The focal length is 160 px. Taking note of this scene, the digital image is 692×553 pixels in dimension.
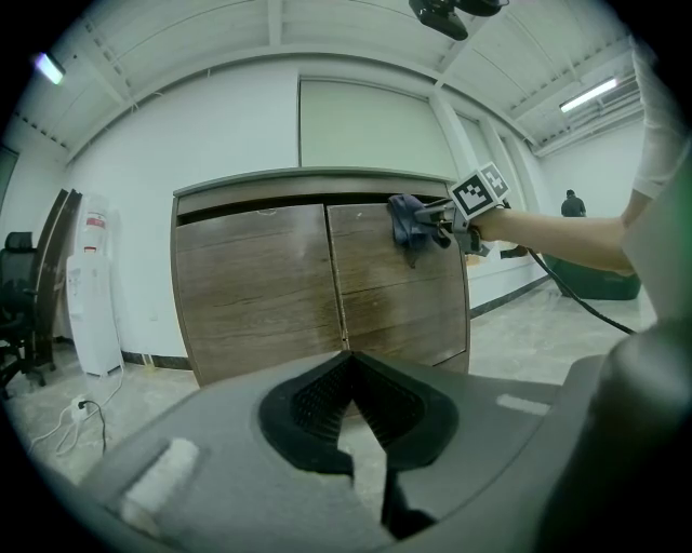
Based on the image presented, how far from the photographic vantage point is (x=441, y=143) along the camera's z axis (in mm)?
1292

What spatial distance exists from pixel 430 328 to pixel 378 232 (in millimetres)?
283

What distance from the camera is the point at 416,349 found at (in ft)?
1.243

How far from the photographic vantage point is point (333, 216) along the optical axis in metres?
0.348

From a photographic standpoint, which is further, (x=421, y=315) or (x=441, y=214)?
(x=421, y=315)

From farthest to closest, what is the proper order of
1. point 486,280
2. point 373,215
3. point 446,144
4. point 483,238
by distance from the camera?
point 446,144 → point 486,280 → point 373,215 → point 483,238

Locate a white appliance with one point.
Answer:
[95, 284]

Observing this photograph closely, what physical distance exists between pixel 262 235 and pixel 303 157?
3.586ft

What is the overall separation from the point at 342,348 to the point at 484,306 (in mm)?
1341

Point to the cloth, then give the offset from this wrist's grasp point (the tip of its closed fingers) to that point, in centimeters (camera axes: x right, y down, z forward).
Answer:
(407, 219), offset (13.4, -18.0, 25.4)

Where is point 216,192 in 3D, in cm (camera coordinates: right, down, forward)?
(-29.8, -18.4, 28.9)

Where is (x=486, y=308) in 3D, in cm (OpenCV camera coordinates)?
(112.8, 28.9, 107.4)

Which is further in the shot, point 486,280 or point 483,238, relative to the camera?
point 486,280

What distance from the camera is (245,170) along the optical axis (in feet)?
2.564

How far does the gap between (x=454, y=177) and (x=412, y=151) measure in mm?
507

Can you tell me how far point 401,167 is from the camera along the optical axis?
1193mm

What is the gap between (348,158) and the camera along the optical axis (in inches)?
43.75

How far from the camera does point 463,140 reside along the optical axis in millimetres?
1176

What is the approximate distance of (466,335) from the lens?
0.413 metres
